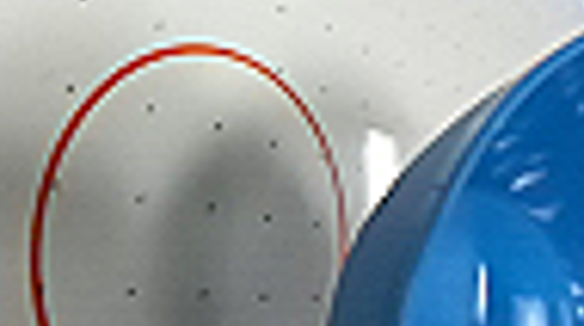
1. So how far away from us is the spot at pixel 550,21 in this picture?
42.2 cm
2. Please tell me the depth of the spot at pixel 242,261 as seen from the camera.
17.8 cm
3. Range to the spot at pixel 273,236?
18.9 cm
